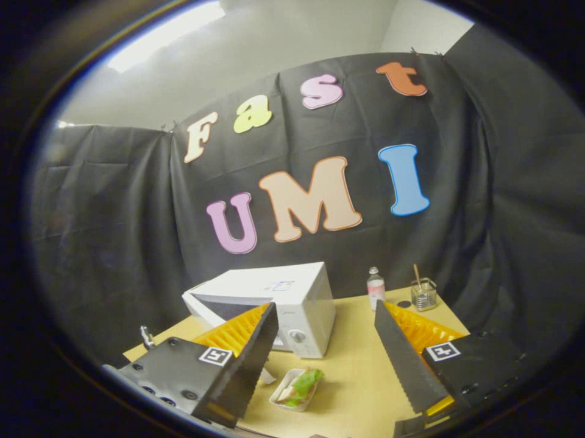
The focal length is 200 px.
By what amount is the point at (336, 111) deeper than the point at (415, 357)? Use meters. No need to be exact.
0.65 metres.
Tell me the distance from the viewpoint to the point at (461, 152). Use meters. No need to be exact.
0.53 metres.
What's the depth to the point at (331, 257)? Use meters. No need to be exact.
0.77 metres.
What's the camera depth reading for the point at (294, 94)? Use meters. No need to be exact.
0.76 metres.
The point at (277, 91) farther than the point at (401, 244) by? Use meters. No need to be exact.
0.11 metres.
If I drew a straight line from the point at (461, 152) to the point at (277, 91), how long would it be? Use meters. No need to be exact.
0.91 metres.
